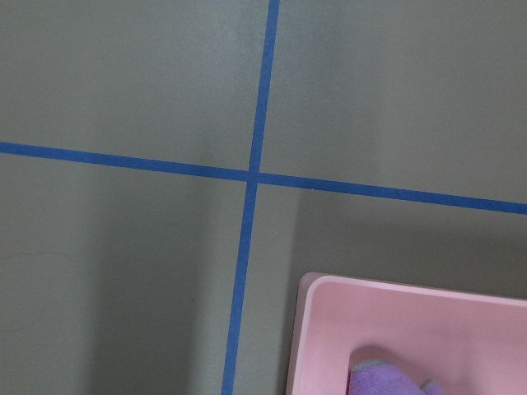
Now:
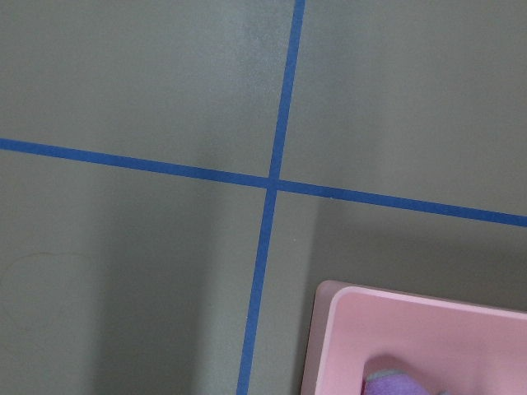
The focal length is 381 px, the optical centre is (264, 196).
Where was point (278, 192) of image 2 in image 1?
[259, 185]
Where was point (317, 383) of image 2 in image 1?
[295, 374]
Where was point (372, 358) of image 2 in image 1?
[358, 348]
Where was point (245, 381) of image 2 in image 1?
[231, 375]
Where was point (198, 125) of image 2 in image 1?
[176, 120]
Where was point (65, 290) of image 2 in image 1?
[47, 289]
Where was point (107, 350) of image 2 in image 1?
[91, 348]
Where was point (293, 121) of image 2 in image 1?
[272, 113]
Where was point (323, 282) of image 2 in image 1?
[305, 274]
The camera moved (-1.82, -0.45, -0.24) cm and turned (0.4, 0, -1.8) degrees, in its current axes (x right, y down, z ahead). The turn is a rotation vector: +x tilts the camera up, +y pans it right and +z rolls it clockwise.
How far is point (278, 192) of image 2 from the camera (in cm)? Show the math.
Same point in image 1: (259, 185)
Lens distortion: small
Without the rotation = (259, 185) rotated by (-0.4, 0, 1.8) degrees = (259, 188)
Parallax in x = 259 - 278 = -19 px
Pixels from centre = 259 - 264 = -5 px
Depth = (focal length * move right - pixels from centre * move ahead) / parallax = (381 * (-1.82) - (-5) * (-0.24)) / (-19) = (-693.42 - 1.2) / (-19) = -694.62 / (-19) = 36.6 cm
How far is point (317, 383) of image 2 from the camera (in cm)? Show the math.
Same point in image 1: (295, 374)
Lens distortion: small
Without the rotation = (295, 374) rotated by (-0.4, 0, 1.8) degrees = (289, 378)
Parallax in x = 289 - 317 = -28 px
Pixels from centre = 289 - 264 = 25 px
Depth = (focal length * move right - pixels from centre * move ahead) / parallax = (381 * (-1.82) - 25 * (-0.24)) / (-28) = (-693.42 - (-6)) / (-28) = -687.42 / (-28) = 24.6 cm
